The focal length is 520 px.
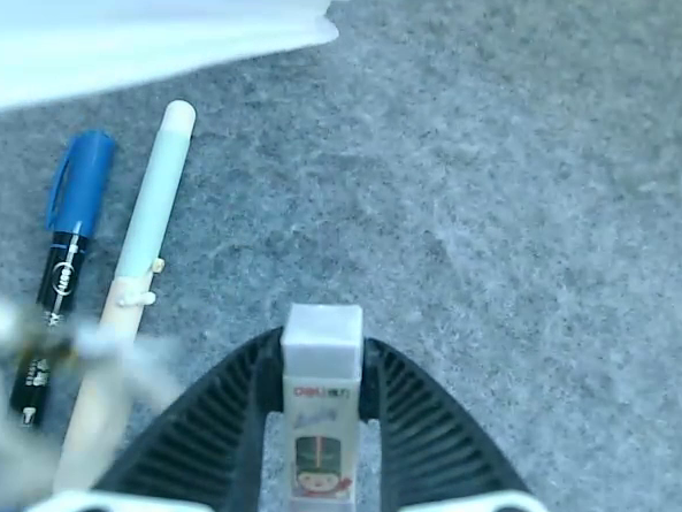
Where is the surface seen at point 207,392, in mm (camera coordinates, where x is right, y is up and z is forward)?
(-26, -27, 102)

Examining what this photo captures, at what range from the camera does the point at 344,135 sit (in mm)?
206

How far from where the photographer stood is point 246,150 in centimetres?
20.3

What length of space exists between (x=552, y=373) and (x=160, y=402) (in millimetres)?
137

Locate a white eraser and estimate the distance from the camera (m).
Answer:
(320, 432), 0.121 m

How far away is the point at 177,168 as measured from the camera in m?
0.195

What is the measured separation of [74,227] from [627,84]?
0.227 m

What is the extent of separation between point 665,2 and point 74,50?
0.260 m

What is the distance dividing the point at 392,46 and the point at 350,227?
83 millimetres

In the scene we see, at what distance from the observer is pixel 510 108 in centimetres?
21.3

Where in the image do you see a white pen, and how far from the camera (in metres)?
(140, 249), 0.183 metres

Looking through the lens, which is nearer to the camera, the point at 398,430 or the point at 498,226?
the point at 398,430

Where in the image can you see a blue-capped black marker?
(67, 243)

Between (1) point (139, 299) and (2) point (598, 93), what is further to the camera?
(2) point (598, 93)

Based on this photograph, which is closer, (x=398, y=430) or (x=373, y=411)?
(x=398, y=430)

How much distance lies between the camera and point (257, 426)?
10.1cm

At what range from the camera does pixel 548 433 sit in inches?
7.08

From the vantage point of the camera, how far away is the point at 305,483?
12.7cm

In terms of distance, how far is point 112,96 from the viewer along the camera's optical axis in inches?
8.18

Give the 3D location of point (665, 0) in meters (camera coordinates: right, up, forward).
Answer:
(0.149, 0.117, 0.234)
